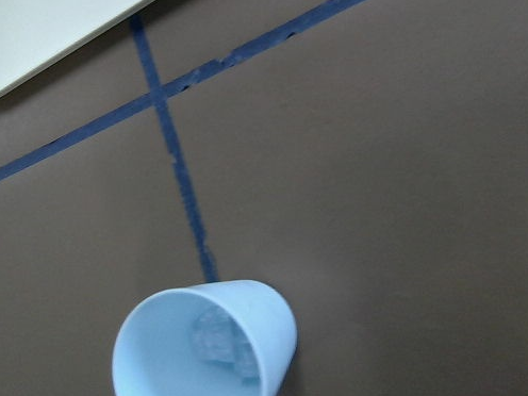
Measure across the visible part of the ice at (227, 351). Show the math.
Physical span ~ 4.5 cm
Opposite edges: (198, 318), (251, 378)
Span in the image = sqrt((251 - 198)**2 + (378 - 318)**2) = 80 px
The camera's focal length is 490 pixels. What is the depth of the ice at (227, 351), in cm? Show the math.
Distance = focal length * physical span / span in the image = 490 * 4.5 / 80 = 27.6 cm
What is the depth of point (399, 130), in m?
0.269
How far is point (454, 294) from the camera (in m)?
0.254
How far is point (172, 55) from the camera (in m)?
0.327
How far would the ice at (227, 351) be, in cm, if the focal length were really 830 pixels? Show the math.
Distance = focal length * physical span / span in the image = 830 * 4.5 / 80 = 46.7 cm
